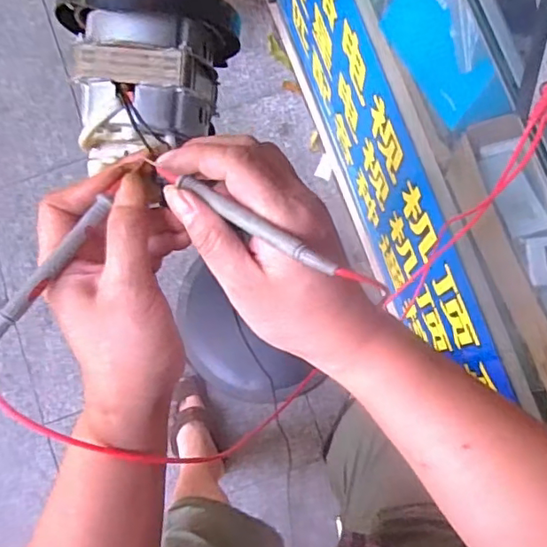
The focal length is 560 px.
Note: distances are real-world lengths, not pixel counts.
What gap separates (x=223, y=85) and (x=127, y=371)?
4.604 feet

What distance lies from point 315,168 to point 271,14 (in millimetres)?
464

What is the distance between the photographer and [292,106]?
155.2cm

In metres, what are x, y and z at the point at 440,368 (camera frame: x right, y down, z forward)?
(0.099, 0.056, 0.323)

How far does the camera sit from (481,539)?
315mm

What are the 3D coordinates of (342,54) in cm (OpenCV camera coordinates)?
(12.0, -37.5, 95.9)

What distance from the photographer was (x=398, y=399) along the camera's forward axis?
12.54 inches

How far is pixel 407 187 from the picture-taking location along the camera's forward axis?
833 millimetres

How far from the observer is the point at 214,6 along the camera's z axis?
0.360m

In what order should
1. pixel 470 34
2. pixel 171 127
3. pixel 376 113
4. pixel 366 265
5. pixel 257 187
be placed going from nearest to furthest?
pixel 257 187 < pixel 171 127 < pixel 470 34 < pixel 376 113 < pixel 366 265

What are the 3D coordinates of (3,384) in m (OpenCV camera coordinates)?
(-0.660, 0.273, 1.401)

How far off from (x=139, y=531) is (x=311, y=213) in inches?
8.22

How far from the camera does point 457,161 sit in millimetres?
658

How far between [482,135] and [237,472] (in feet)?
3.322

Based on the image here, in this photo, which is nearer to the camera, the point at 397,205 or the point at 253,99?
the point at 397,205

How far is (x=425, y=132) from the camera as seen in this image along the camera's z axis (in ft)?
2.394

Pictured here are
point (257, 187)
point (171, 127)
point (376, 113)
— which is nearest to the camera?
point (257, 187)

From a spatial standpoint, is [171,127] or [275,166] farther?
[171,127]

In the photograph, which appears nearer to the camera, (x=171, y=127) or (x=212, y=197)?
(x=212, y=197)

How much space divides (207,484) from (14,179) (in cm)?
95.1

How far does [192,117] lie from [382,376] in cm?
20.2

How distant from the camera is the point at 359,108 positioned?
977 millimetres

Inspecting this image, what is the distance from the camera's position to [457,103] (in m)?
0.628
